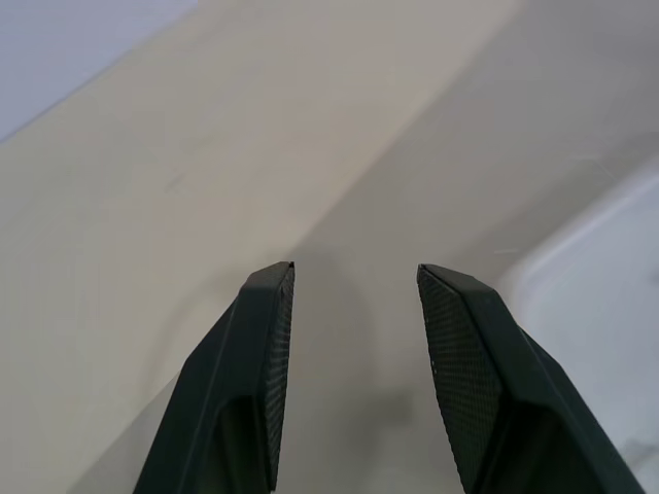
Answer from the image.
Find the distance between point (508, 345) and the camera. Around 6 cm
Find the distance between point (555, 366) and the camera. Around 6 cm
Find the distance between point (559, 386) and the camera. Around 6 cm
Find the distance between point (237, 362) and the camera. Around 6 cm
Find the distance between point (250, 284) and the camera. Around 8 cm
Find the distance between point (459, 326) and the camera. Around 7 cm
